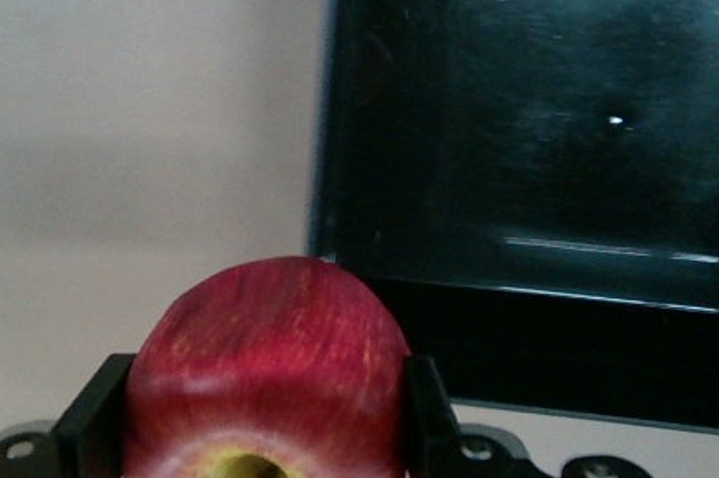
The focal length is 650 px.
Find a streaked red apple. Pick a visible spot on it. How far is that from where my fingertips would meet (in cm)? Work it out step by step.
Where the fingertips would meet: at (268, 404), depth ≈ 16.4 cm
Streaked red apple: at (264, 385), depth ≈ 12.6 cm
Forward = object depth - fingertip depth = 12.6 - 16.4 = -3.8 cm
Right of the fingertips ≈ 0.2 cm
Down from the fingertips ≈ -1.8 cm
Distance = √(forward² + right² + down²) = √((-3.8)² + 0.2² + (-1.8)²) = 4.2 cm
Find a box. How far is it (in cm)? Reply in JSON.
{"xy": [575, 175], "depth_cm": 36.7}
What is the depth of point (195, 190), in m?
0.395
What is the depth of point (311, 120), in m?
0.374
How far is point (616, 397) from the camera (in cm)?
31.6
